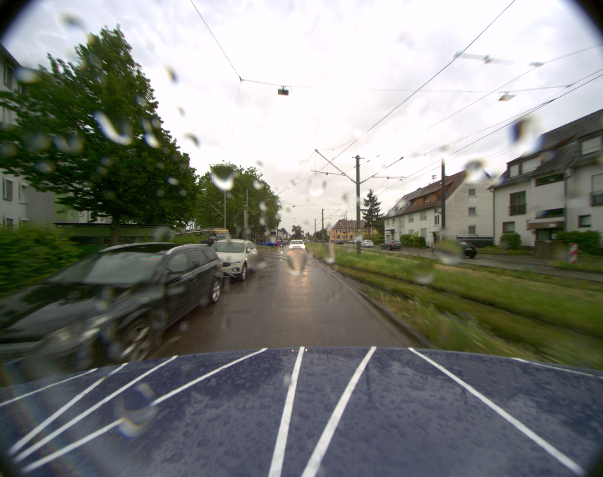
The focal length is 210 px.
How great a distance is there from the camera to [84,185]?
28.2 ft

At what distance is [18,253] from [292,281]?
7.11 meters

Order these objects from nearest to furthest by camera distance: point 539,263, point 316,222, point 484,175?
point 539,263 → point 484,175 → point 316,222

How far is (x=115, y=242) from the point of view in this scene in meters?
10.4

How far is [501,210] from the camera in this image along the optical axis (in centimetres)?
2177

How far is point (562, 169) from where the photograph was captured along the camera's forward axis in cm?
1608

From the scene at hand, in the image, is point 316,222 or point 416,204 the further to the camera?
point 316,222

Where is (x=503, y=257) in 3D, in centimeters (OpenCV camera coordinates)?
(1661, 133, 1750)

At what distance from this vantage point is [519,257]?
16595mm

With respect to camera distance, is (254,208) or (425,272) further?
(254,208)

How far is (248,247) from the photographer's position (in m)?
9.43

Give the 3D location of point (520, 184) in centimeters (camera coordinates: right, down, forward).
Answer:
(2050, -530, 1994)

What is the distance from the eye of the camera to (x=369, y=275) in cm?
874

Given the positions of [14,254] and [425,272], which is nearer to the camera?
[14,254]

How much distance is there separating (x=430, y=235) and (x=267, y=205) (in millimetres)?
29915

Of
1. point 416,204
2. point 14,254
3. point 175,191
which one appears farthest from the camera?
point 416,204

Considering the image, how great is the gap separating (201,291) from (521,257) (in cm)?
2263

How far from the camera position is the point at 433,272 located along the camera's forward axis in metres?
8.89

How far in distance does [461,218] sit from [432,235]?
14.1 ft

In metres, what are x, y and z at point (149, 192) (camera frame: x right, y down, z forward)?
(-7.06, -2.24, 9.76)

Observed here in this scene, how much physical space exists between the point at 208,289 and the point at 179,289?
4.16ft

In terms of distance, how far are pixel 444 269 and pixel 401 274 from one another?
3951 millimetres

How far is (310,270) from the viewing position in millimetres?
10924
